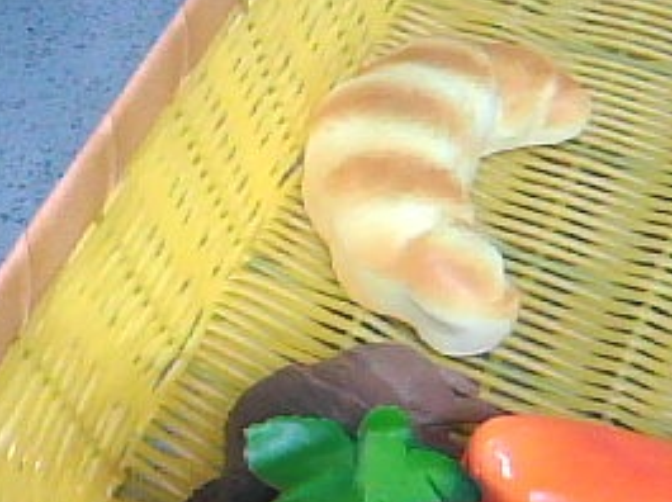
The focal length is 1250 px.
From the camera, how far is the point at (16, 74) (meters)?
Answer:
0.410 meters
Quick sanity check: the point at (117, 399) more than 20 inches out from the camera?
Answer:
no
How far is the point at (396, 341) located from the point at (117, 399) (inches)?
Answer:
3.3 inches
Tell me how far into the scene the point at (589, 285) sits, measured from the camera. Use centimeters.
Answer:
37.2 centimeters
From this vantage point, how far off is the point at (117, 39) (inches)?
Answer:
16.8 inches
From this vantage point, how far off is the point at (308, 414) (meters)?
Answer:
0.290 meters
